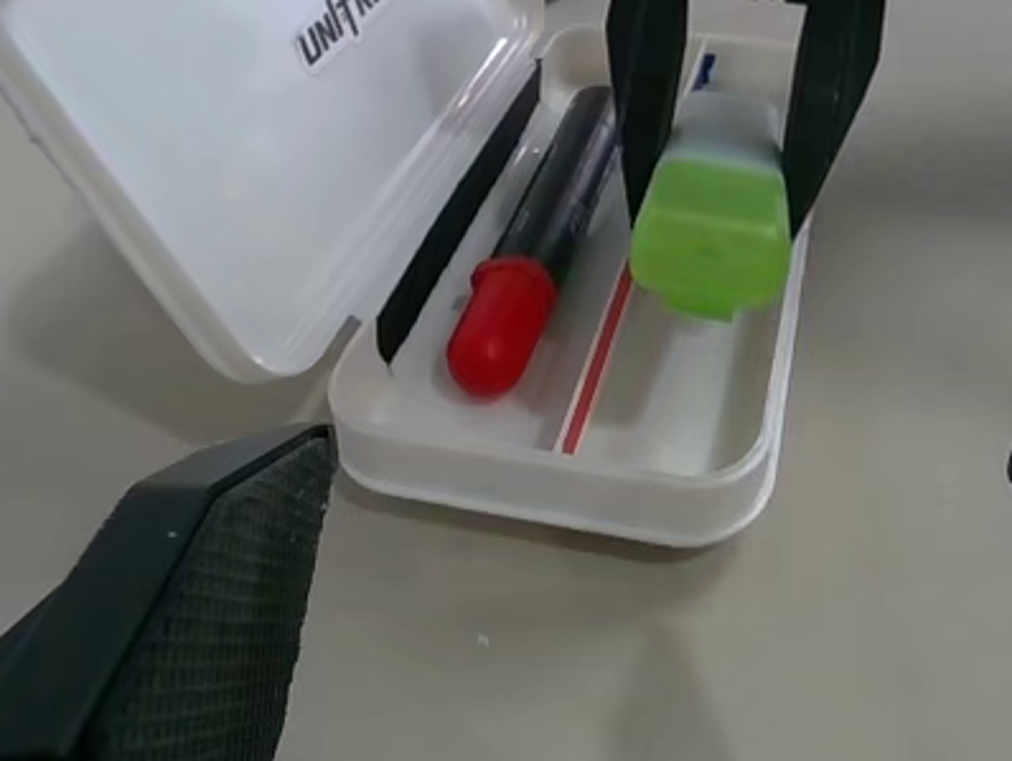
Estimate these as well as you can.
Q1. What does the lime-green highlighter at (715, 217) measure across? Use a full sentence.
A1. The physical width of the lime-green highlighter at (715, 217) comes out to 2.6 cm.

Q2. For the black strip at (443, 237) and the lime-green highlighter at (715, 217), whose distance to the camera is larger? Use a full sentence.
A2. Checking the black strip at (443, 237) against the lime-green highlighter at (715, 217), the farther from the camera turns out to be the black strip.

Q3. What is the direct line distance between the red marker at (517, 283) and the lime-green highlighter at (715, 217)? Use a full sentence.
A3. The straight-line distance between the red marker at (517, 283) and the lime-green highlighter at (715, 217) is 5.1 cm.

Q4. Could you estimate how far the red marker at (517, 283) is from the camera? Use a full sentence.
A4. From where the picture was taken, the red marker at (517, 283) is about 21.4 cm away.

